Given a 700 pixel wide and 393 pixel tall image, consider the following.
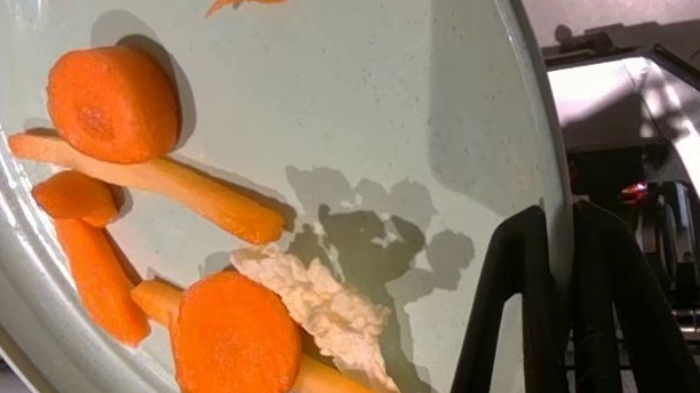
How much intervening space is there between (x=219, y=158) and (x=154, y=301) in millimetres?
62

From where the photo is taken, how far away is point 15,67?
256mm

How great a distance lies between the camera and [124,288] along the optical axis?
0.27m

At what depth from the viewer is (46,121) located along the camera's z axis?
0.26 metres

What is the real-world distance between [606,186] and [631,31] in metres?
0.24

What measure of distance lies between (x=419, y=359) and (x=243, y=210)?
0.222ft

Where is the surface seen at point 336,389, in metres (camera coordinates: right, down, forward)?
(-0.004, 0.059, 0.227)

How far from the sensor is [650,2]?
35.69 inches

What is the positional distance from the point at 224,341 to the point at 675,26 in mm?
836

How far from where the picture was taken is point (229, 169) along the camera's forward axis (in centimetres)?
22.8

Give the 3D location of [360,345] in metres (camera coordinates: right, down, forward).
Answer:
(0.004, 0.044, 0.218)

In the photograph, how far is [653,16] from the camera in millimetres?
909

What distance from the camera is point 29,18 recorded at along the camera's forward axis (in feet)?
0.82

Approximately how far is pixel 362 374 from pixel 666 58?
0.63 metres

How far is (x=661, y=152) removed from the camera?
30.29 inches

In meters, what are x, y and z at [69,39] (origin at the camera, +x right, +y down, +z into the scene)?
(-0.081, -0.046, 0.244)

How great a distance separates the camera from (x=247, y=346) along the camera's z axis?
9.50 inches
